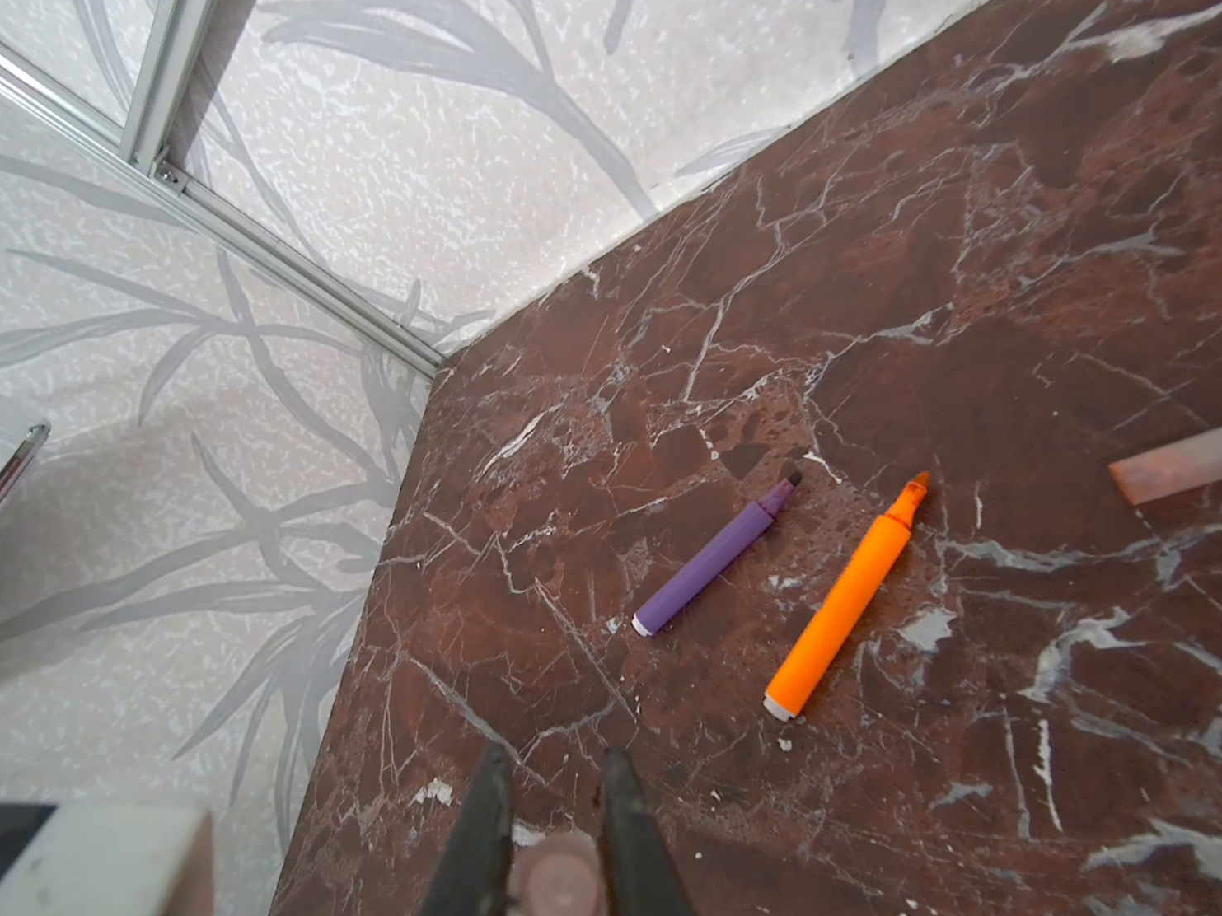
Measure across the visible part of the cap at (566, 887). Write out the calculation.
Physical span ≈ 1.1 cm
Edge pixels: (507, 887), (606, 887)
Span in pixels = 606 - 507 = 99 px
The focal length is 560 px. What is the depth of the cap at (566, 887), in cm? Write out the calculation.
Distance = focal length × physical span / span in pixels = 560 × 1.1 / 99 = 6.2 cm
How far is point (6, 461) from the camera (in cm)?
41.5
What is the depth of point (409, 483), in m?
0.681
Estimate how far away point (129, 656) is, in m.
0.529
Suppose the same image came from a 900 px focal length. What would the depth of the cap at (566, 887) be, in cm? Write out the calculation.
Distance = focal length × physical span / span in pixels = 900 × 1.1 / 99 = 10.0 cm
